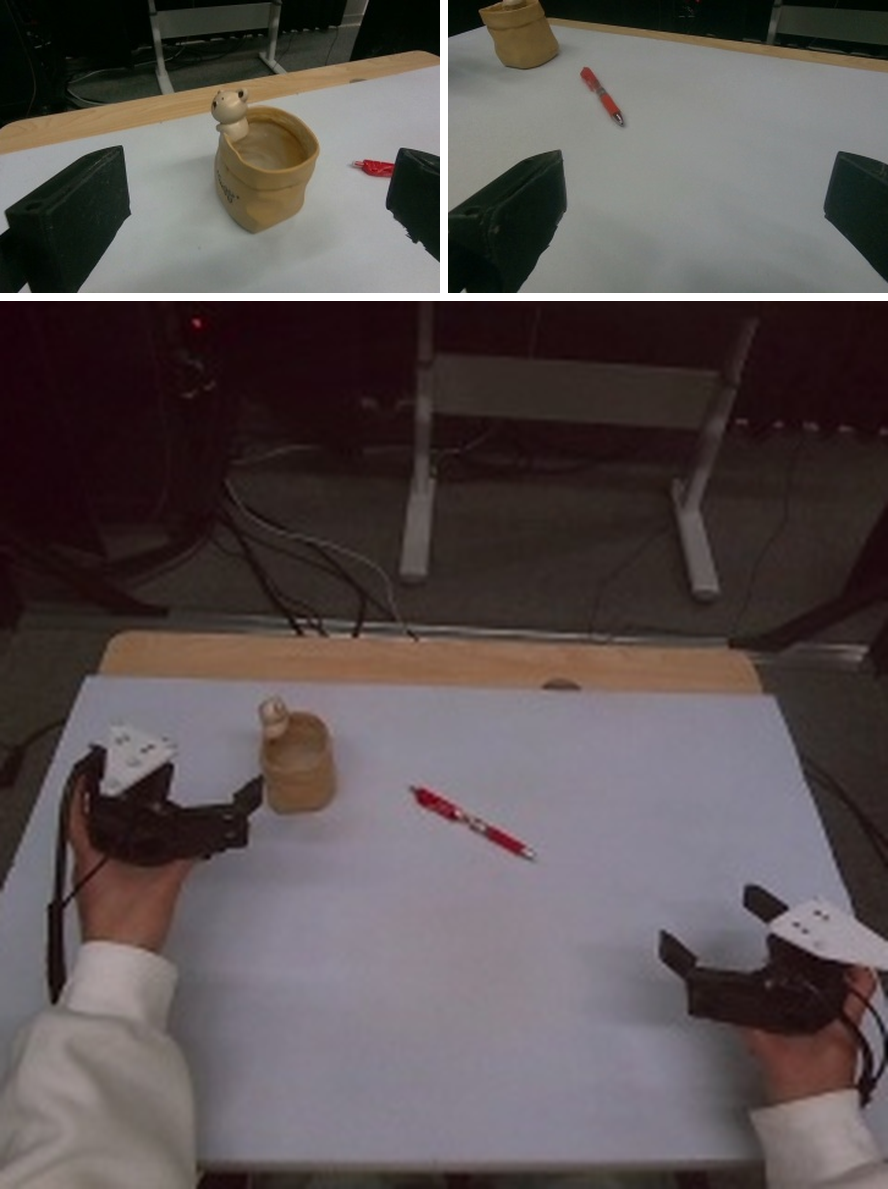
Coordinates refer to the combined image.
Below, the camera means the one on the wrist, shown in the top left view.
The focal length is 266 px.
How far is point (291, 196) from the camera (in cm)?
19.9
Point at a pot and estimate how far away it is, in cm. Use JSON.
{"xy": [267, 177], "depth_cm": 17.7}
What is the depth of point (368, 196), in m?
0.257
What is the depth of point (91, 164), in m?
0.074
